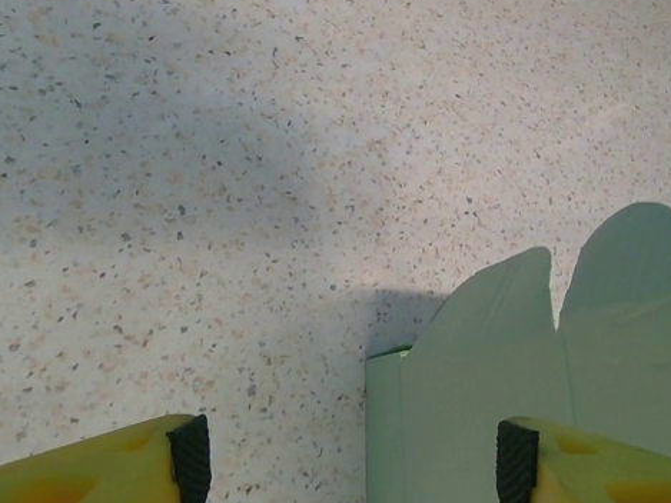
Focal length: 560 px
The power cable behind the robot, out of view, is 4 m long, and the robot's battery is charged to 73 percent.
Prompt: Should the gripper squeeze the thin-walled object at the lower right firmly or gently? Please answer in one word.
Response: Gently

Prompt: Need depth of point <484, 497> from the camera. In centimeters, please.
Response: 16.0

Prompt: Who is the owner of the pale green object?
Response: The owner cannot be determined from the photo.

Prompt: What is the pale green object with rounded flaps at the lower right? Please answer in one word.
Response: Box

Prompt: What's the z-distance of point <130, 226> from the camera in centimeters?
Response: 23.3

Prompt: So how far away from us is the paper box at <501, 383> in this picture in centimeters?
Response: 15.5

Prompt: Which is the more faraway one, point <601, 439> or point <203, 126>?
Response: point <203, 126>

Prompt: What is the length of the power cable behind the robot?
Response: It is 4 m.

